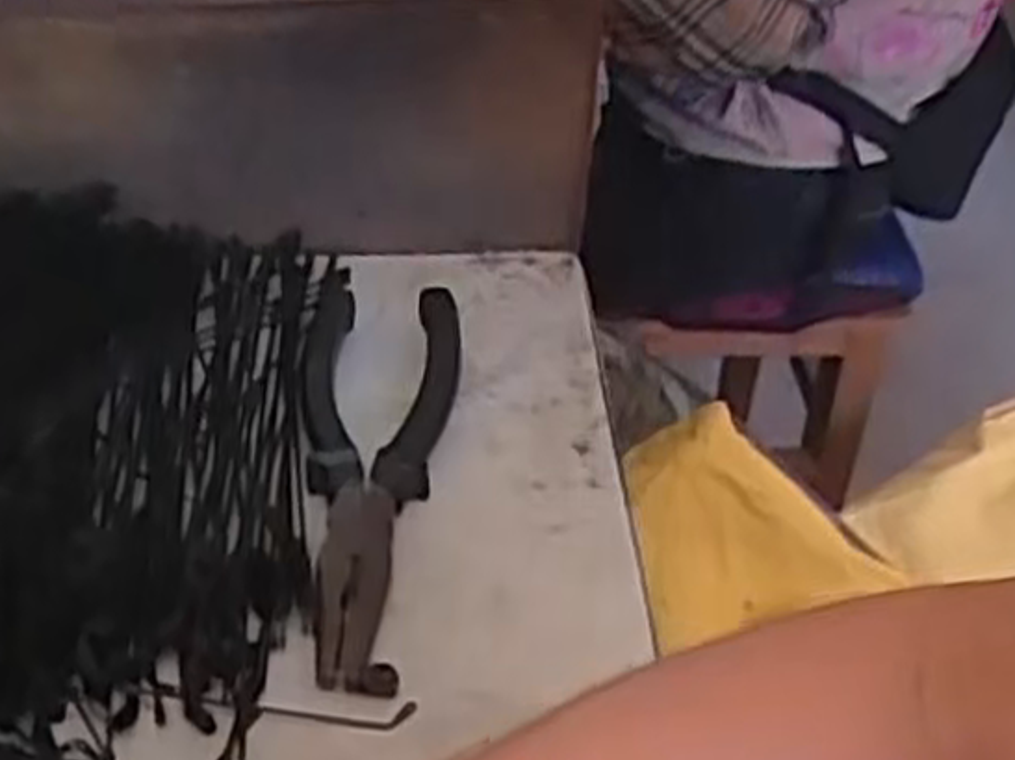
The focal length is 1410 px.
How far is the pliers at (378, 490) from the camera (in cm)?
48.4
